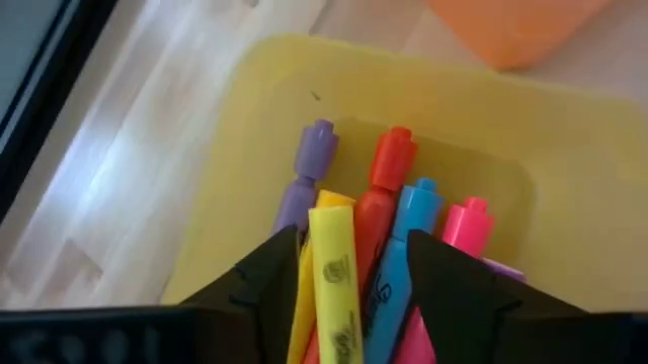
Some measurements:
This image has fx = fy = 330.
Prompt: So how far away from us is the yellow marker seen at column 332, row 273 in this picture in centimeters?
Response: Estimated at 11.7 centimeters.

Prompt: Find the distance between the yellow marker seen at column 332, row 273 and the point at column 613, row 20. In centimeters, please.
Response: Best guess: 14.9 centimeters.

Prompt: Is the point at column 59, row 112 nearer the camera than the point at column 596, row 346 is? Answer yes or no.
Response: No.

